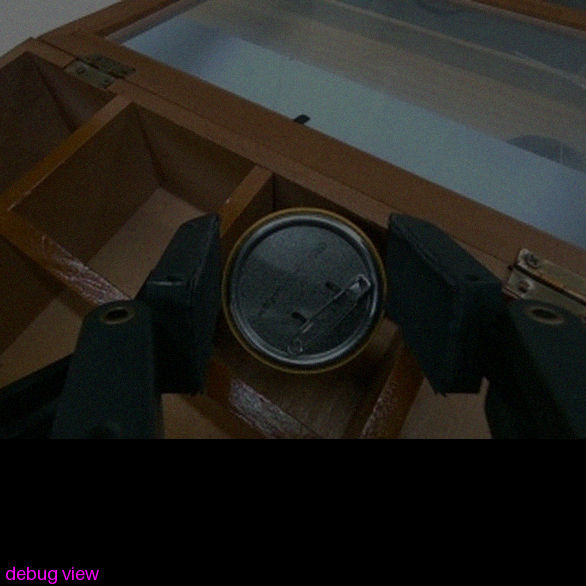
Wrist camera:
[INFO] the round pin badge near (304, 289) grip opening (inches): 1.5
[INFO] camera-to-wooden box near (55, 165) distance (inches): 5.3
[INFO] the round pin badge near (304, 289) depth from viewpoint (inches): 3.7
